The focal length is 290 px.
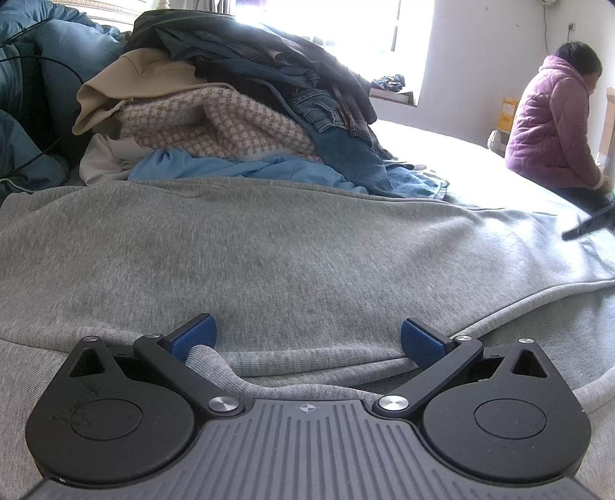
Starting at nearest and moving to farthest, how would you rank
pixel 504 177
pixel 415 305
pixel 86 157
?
pixel 415 305
pixel 86 157
pixel 504 177

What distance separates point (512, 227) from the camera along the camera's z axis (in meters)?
0.317

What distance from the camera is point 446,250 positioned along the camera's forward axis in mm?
239

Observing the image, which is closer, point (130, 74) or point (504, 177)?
point (130, 74)

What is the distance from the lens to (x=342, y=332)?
0.522 feet

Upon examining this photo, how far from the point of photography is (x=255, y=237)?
0.738 ft

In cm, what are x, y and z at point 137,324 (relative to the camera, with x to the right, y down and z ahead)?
(-10.0, 4.1, 14.2)

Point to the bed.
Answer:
[441,154]

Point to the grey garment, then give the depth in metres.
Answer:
[288, 250], 0.218 metres

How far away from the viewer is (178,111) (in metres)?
0.306

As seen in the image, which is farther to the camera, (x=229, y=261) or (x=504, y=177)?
(x=504, y=177)

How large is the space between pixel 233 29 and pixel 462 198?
0.432 m

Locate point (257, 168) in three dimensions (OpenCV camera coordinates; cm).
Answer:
(-6.6, -10.5, 34.4)

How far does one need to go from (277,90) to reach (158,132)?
0.569 feet

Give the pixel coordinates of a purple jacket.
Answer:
(549, 123)

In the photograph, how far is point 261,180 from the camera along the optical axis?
296 mm

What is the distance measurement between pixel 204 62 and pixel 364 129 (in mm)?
268

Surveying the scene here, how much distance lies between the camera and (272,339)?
0.151m

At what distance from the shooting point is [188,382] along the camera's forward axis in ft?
0.227

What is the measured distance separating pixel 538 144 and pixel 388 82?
163.4 cm
